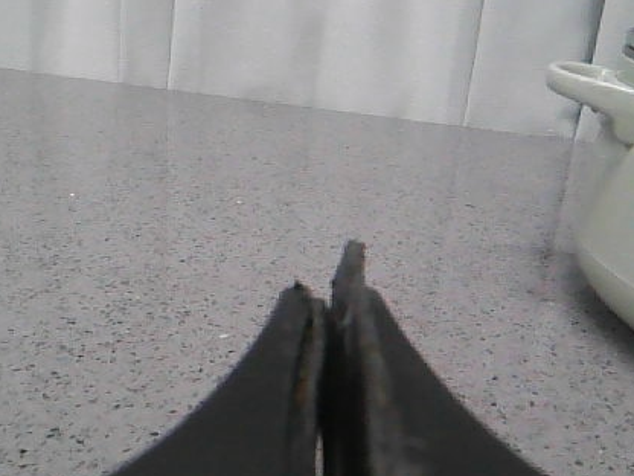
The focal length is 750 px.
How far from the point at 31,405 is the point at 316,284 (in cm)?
15.6

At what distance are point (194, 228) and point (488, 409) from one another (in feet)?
0.70

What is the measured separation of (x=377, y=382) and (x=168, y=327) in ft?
0.85

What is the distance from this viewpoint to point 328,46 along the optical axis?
2.489 ft

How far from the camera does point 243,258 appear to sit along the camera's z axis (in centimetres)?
41.3

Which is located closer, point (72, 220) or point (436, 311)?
point (436, 311)

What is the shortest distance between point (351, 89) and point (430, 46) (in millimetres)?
93

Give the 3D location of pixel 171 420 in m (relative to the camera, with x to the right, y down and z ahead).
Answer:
(-0.052, 0.065, 0.277)

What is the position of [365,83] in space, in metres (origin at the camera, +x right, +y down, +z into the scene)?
(0.050, -0.162, 0.770)

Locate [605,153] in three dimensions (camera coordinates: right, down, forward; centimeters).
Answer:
(14.1, -4.1, 36.0)

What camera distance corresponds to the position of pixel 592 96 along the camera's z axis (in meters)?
0.34

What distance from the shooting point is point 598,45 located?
0.72 m

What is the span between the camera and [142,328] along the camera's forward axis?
13.22 inches

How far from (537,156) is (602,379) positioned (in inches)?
15.22

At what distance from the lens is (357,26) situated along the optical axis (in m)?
0.75

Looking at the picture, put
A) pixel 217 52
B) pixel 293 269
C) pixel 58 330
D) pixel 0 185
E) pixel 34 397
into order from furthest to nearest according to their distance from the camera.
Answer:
pixel 217 52 > pixel 0 185 > pixel 293 269 > pixel 58 330 > pixel 34 397

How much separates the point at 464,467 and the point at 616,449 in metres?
0.24

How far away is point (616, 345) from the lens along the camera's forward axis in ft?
1.18

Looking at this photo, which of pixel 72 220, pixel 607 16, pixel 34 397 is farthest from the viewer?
pixel 607 16

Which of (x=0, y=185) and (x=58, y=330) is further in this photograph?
(x=0, y=185)

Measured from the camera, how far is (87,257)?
39.7 centimetres

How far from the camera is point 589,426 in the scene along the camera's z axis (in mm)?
297
